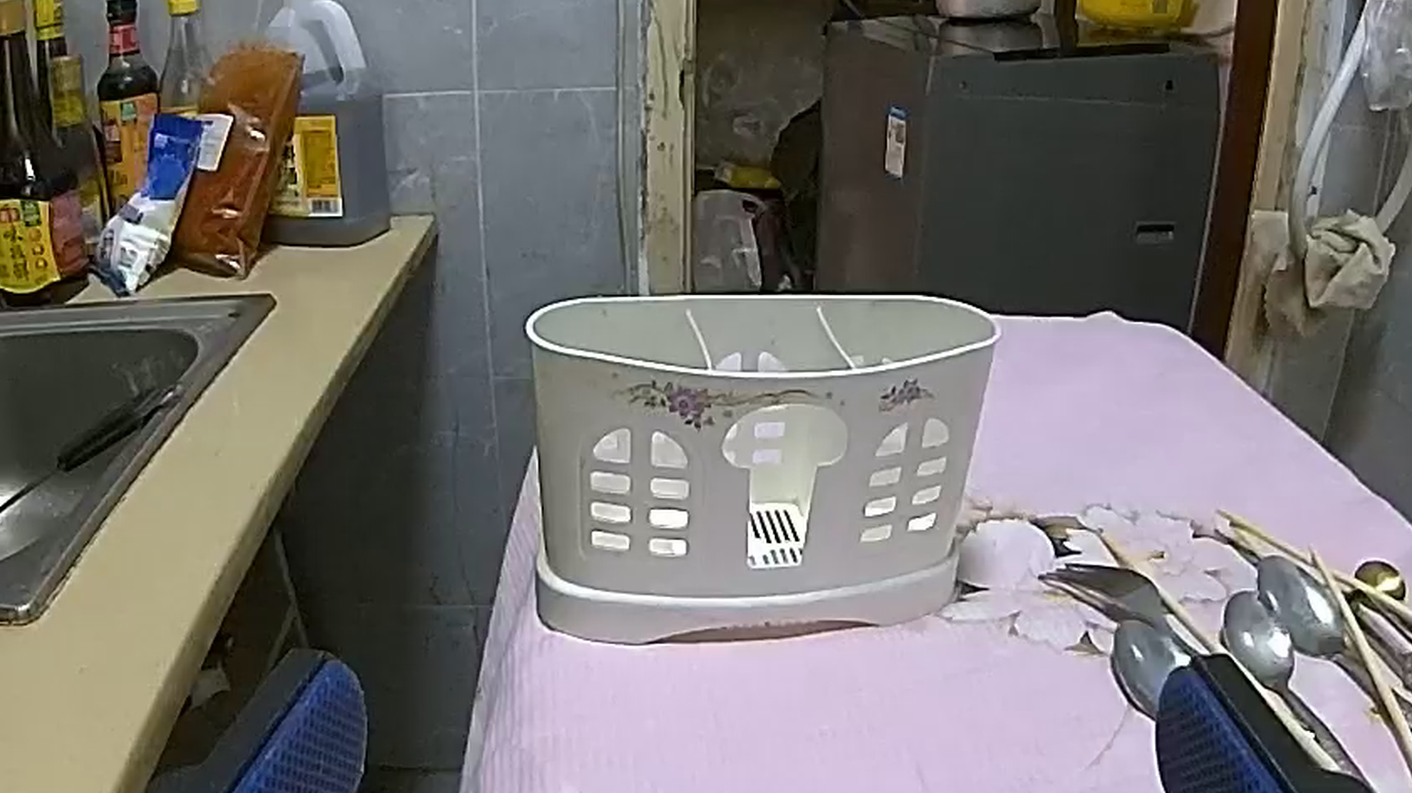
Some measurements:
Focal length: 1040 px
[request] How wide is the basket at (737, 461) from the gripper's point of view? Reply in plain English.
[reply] About 17.5 cm, judging by the image.
